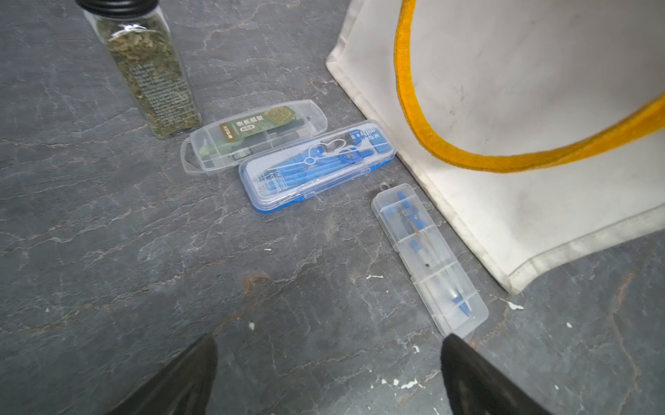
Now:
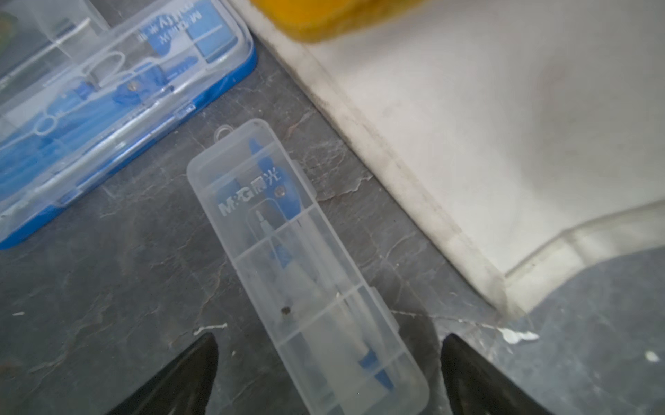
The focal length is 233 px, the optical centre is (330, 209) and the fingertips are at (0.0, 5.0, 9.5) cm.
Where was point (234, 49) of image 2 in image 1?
[390, 153]
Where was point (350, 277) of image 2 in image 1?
[451, 257]
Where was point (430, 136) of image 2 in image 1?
[473, 209]
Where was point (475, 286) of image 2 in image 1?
[496, 278]
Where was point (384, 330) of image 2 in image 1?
[467, 283]
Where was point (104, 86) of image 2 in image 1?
[333, 151]
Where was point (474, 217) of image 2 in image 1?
[492, 248]
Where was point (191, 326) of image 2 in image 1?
[365, 274]
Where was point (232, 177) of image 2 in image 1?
[394, 206]
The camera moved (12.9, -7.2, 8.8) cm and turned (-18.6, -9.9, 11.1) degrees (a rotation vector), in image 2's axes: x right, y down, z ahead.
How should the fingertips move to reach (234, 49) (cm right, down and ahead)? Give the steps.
Match in image 1: (390, 153)
Lens distortion: small
With the camera's turn undone = (390, 153) rotated by (18.6, 9.9, -11.1) degrees = (426, 37)
Parallax in x = 426 - 234 = 192 px
Pixels from centre = 426 - 330 = 96 px
Depth = (focal length * move right - pixels from centre * move ahead) / parallax = (233 * 12.9 - 96 * 8.8) / 192 = (3005.7 - 844.8) / 192 = 2160.9 / 192 = 11.3 cm
Right of the camera: about -4.6 cm
Down from the camera: about -7.3 cm
From the fingertips = (right, down, depth) - fingertips = (-4.6, -7.3, 11.3) - (0.0, 5.0, 9.5) = (-4.6, -12.3, 1.8) cm
Between the fingers? no
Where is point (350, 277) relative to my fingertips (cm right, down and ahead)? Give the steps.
Match in image 1: (451, 257)
Lens distortion: small
With the camera's turn undone = (451, 257) rotated by (18.6, 9.9, -11.1) degrees = (509, 151)
Parallax in x = 509 - 350 = 159 px
Pixels from centre = 509 - 330 = 179 px
Depth = (focal length * move right - pixels from centre * move ahead) / parallax = (233 * 12.9 - 179 * 8.8) / 159 = (3005.7 - 1575.2) / 159 = 1430.5 / 159 = 9.0 cm
Right of the camera = (x - centre x) * depth / focal length = (350 - 330) * 9.0 / 233 = 0.8 cm
Down from the camera = (y - centre y) * depth / focal length = (277 - 209) * 9.0 / 233 = 2.6 cm
From the fingertips = (right, down, depth) - fingertips = (0.8, 2.6, 9.0) - (0.0, 5.0, 9.5) = (0.8, -2.4, -0.5) cm
Between the fingers? no
